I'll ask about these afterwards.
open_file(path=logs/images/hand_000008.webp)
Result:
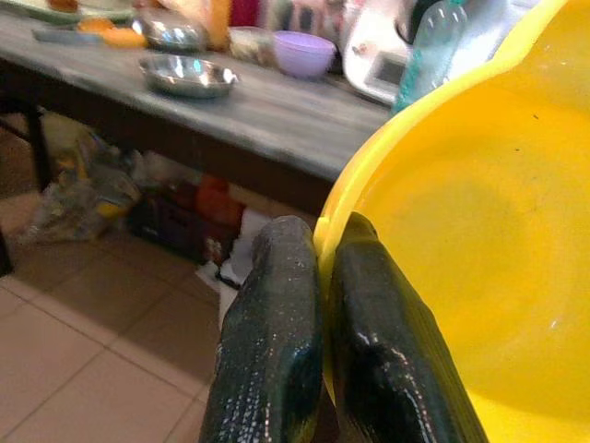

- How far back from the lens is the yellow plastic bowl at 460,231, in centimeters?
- 13.3 cm
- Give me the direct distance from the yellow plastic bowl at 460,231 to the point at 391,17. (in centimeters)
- 84.6 cm
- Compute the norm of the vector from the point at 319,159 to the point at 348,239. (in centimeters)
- 42.2 cm
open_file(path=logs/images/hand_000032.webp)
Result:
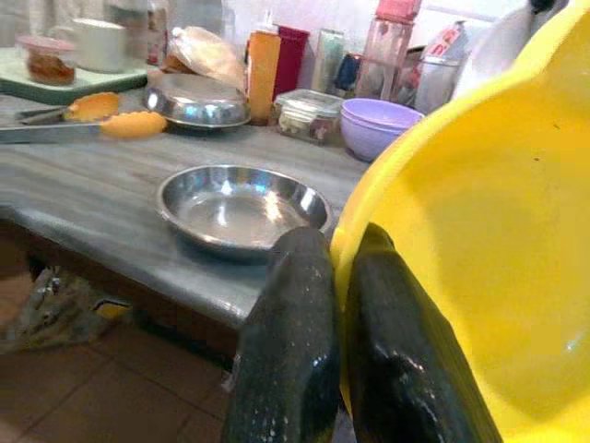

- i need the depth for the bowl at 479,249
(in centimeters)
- 13.2 cm
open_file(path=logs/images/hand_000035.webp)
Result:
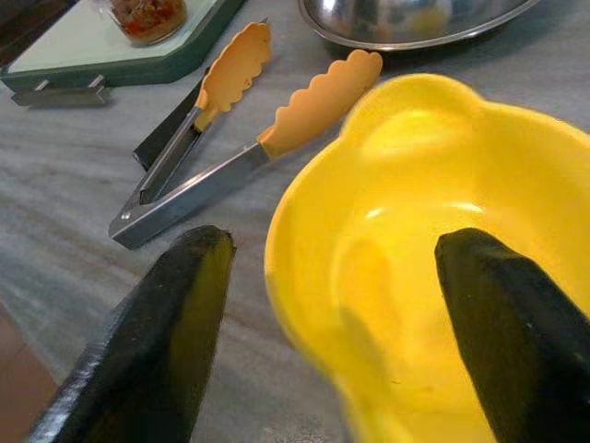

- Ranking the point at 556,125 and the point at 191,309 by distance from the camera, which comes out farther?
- the point at 556,125
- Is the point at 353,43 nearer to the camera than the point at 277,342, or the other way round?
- the point at 277,342
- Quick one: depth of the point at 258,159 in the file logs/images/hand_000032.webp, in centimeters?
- 56.1 cm
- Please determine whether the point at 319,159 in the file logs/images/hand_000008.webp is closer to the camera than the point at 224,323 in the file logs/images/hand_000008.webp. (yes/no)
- no
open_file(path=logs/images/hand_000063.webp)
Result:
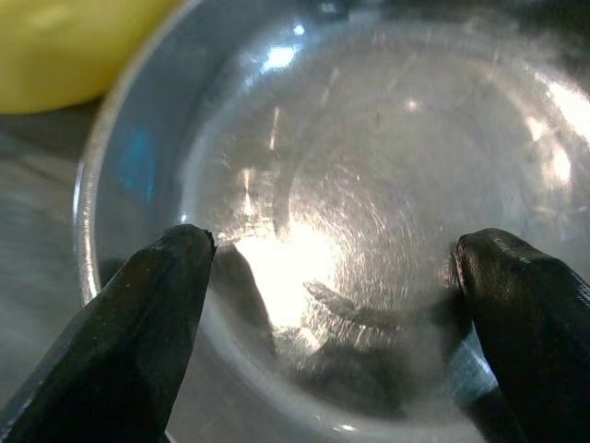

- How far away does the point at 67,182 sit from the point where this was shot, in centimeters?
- 11.9 cm
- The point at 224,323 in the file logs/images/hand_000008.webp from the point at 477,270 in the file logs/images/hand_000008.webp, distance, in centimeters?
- 10.9 cm
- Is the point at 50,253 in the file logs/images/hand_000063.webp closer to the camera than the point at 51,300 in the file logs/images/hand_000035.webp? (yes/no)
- yes
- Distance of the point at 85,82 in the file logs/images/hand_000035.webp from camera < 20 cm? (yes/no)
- no
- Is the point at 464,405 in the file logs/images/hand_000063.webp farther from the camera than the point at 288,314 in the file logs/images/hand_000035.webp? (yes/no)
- no
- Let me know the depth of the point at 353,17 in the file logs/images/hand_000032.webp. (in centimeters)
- 82.9 cm
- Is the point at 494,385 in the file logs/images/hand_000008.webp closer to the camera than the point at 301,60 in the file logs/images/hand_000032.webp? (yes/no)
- yes
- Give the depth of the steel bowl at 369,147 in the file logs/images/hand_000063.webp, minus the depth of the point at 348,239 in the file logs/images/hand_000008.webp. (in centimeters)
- 4.5 cm
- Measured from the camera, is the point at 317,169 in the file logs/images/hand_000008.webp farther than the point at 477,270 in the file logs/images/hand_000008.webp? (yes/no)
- yes
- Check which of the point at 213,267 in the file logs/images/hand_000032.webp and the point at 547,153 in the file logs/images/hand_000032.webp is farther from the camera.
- the point at 213,267 in the file logs/images/hand_000032.webp
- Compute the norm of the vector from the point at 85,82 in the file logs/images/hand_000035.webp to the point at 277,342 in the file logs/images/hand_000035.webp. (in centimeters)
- 34.5 cm
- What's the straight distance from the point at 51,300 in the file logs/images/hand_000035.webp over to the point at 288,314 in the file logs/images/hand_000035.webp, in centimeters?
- 17.6 cm
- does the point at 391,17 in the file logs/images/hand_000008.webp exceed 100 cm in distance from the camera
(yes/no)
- no
